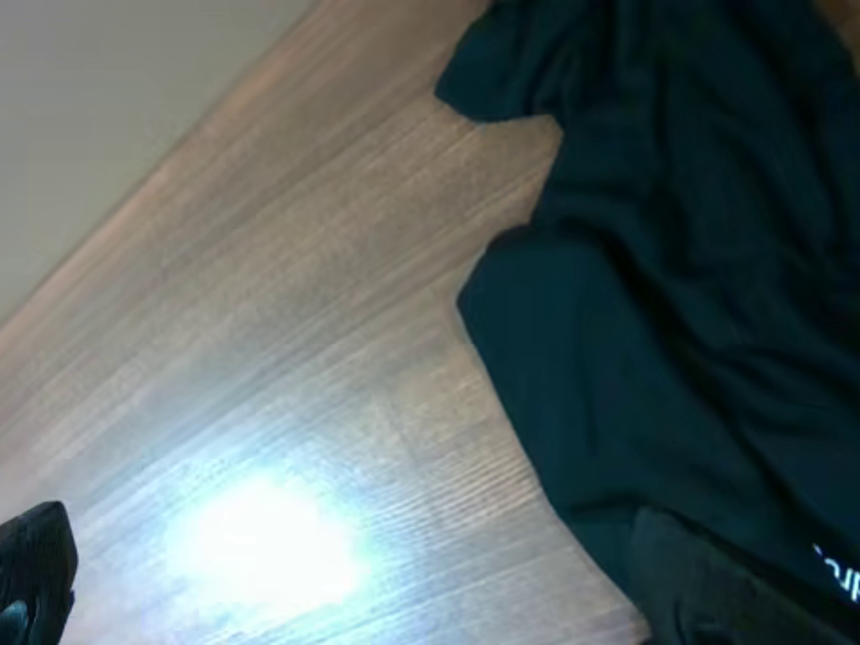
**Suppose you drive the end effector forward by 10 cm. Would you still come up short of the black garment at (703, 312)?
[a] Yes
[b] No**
[a]

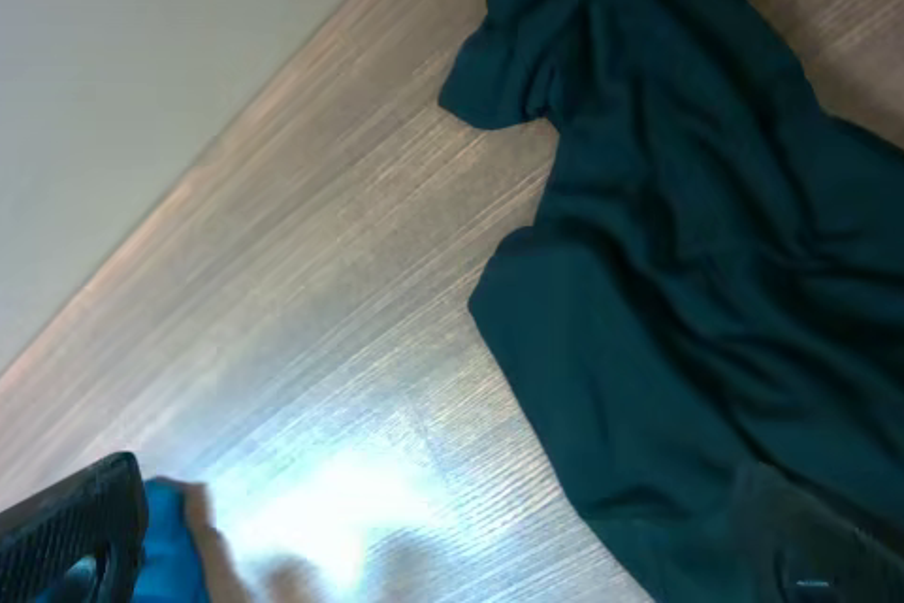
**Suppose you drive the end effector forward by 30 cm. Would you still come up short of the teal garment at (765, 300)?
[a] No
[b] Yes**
[a]

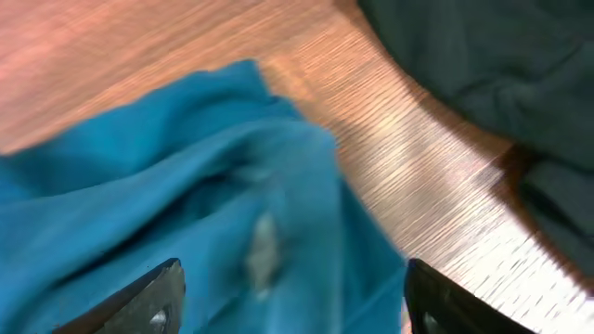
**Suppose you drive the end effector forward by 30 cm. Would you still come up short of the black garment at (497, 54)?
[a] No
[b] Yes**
[a]

